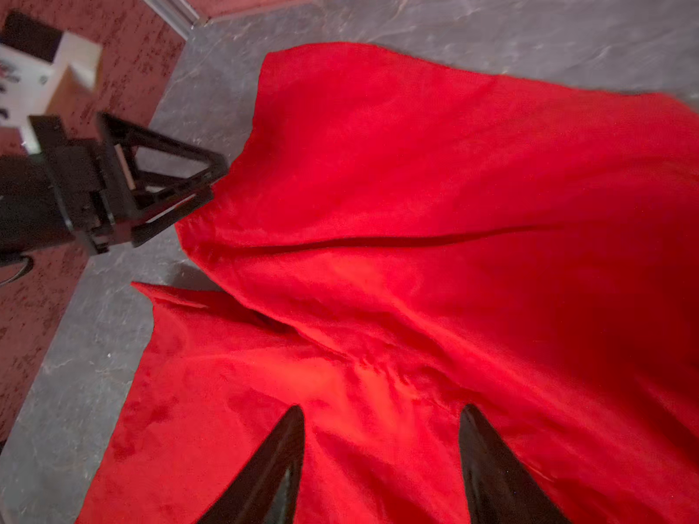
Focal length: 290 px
### How should I move, left or right, to get my gripper in line with the red shorts near (462,190)?
right

### How far to go forward till I'm level with the red shorts near (462,190)?
15.9 centimeters

### gripper cam: up or down to line up with the red shorts near (462,190)?
up

